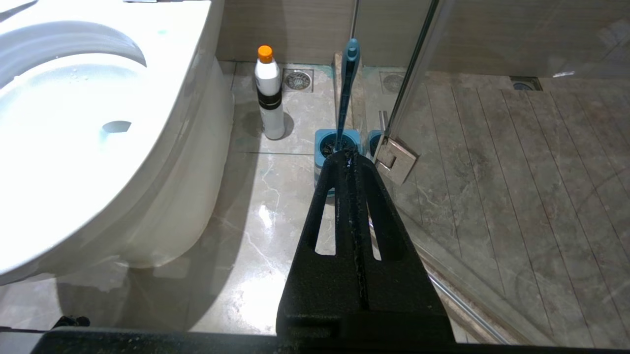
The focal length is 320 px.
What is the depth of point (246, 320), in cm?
66.0
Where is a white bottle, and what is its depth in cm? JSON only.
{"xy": [267, 70], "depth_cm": 69.8}
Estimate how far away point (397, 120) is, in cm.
44.7
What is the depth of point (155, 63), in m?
0.465
